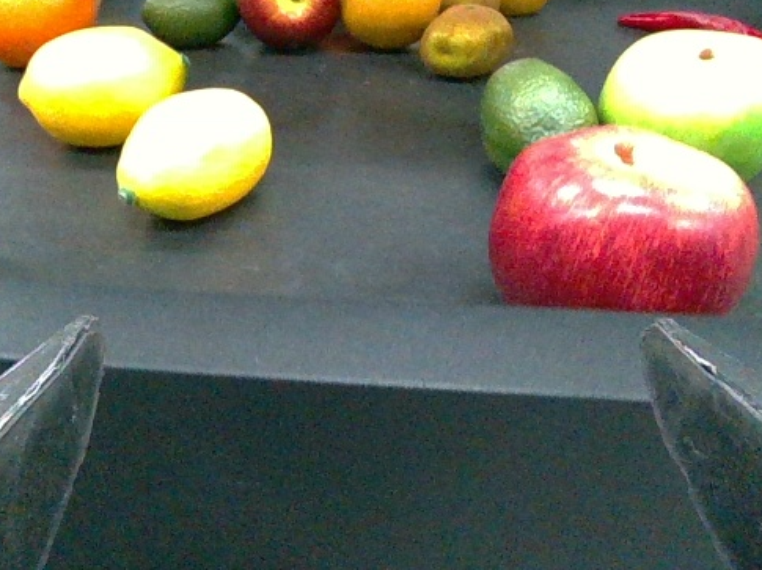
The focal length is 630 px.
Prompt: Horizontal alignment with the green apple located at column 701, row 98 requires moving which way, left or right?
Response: Aligning the TCP with the green apple located at column 701, row 98 requires a shift to the right.

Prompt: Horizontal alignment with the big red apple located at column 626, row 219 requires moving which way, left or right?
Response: Aligning the TCP with the big red apple located at column 626, row 219 requires a shift to the right.

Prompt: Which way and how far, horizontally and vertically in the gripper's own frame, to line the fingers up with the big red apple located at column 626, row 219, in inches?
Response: Aligning the claw with the big red apple located at column 626, row 219 in the tool frame takes 3.3 inches to the right and 1.1 inches down.

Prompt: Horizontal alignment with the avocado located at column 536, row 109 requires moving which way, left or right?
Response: Aligning the TCP with the avocado located at column 536, row 109 requires a shift to the right.

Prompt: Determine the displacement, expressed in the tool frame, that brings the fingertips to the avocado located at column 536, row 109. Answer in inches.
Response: Using the gripper's own axes, the move from the fingertips to the avocado located at column 536, row 109 is 3.9 inches to the right, 1.7 inches down and 8.3 inches forward.

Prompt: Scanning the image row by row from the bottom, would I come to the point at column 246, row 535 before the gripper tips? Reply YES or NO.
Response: YES.

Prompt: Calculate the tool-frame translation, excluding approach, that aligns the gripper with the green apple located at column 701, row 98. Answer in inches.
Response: In the gripper frame, pointing the fingers straight at the green apple located at column 701, row 98 calls for a shift of 6.5 inches to the right and 1.2 inches down.

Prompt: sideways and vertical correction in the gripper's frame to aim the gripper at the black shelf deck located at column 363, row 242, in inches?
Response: To line the gripper up with the black shelf deck located at column 363, row 242 in its own frame, it should move 0.5 inches to the right and 3.6 inches down.

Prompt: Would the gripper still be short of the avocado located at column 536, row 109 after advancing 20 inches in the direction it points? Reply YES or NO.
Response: NO

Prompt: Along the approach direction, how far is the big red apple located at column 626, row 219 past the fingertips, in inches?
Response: Along the gripper's pointing direction, the big red apple located at column 626, row 219 lies ahead of the fingertips by 3.3 inches.

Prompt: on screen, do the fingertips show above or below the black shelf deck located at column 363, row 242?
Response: In the 2D image, the fingertips are below the black shelf deck located at column 363, row 242.

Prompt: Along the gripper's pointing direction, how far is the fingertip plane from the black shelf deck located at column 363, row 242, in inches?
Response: Counting only the direction the gripper points, the black shelf deck located at column 363, row 242 is ahead of the jaw tips by 6.6 inches.

